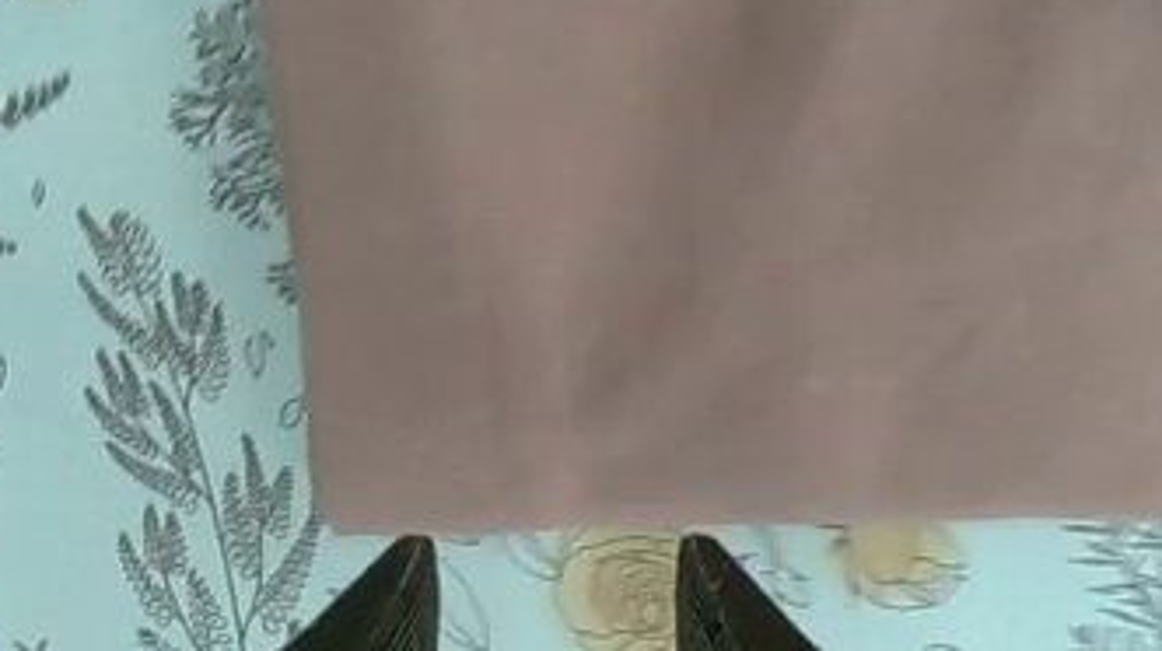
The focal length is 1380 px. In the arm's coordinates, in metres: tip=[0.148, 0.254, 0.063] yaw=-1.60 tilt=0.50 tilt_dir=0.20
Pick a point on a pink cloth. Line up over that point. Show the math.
Pink cloth: at (880, 71)
Spot straight below the gripper: (604, 373)
Error right in the image: about 0.036 m
Error up in the image: about 0.044 m
Image right, in the arm's axes = (cos(yaw), sin(yaw)) = (cos(-1.60), sin(-1.60)) = (-0.029, -1.000)
Image up, in the arm's axes = (-sin(yaw), cos(yaw)) = (1.000, -0.029)
Move = error right * image right + error up * image up = 0.036 * (-0.029, -1.000) + 0.044 * (1.000, -0.029) = (0.043, -0.037) m
Goal = tip + move = (0.148, 0.254) + (0.043, -0.037) = (0.191, 0.217) m
Length of the move = sqrt(0.043^2 + (-0.037)^2) = 0.057 m
Lined up to begin with (within 0.02 m)? 0.057 >= 0.02, so no
